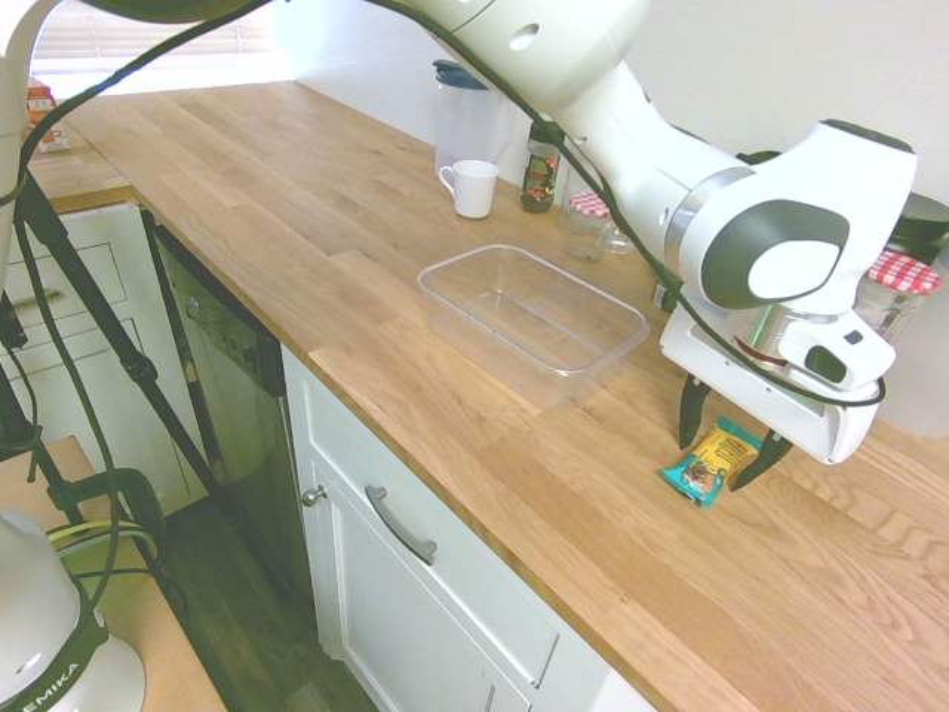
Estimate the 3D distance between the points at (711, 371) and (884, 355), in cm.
14.2
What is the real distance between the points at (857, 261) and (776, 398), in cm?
13.9
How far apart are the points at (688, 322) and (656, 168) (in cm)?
17.9
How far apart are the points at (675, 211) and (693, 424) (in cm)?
28.1
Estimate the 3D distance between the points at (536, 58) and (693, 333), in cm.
37.5
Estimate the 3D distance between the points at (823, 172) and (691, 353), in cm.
22.5
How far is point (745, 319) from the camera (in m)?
0.49
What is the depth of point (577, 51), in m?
0.26
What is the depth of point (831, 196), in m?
0.39
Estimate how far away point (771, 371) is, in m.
0.51
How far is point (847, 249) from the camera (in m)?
0.39
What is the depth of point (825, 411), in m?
0.48
